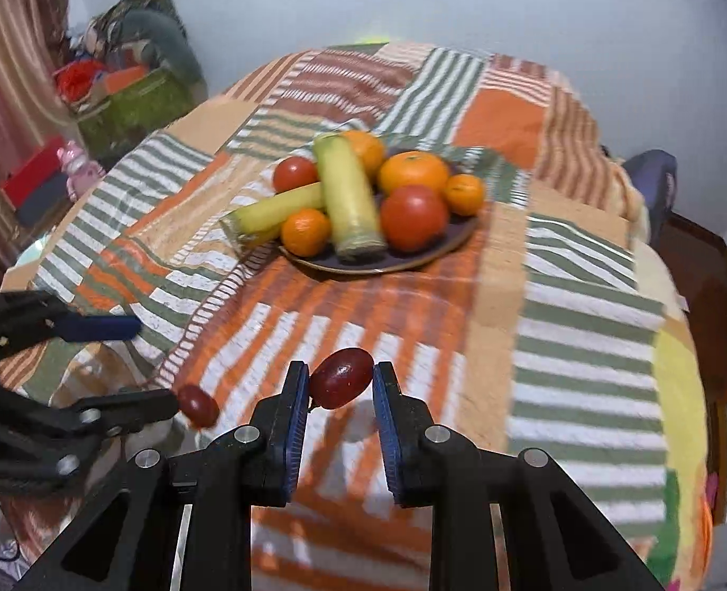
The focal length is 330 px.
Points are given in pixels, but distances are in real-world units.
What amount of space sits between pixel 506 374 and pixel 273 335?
153 millimetres

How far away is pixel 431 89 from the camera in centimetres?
43.1

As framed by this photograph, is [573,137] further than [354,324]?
Yes

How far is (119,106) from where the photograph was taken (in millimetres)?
903

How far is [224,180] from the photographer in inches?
14.35

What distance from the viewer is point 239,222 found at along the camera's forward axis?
223 millimetres

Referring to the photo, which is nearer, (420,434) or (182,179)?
(420,434)

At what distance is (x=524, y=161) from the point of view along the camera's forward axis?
1.135 feet

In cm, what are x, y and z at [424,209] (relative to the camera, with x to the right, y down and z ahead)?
(4.4, -6.0, 22.3)

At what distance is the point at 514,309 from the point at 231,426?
192 millimetres

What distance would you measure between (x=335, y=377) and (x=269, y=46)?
1494mm

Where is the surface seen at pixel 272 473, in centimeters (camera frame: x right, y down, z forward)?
(-2.1, 4.2, 6.7)

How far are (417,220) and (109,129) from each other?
5.106 feet

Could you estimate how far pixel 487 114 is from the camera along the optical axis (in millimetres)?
384

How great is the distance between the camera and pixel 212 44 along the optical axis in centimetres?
105.8

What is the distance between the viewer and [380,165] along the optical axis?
292 millimetres

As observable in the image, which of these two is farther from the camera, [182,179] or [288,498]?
[182,179]

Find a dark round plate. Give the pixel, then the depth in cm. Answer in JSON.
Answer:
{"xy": [399, 265], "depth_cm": 22.7}
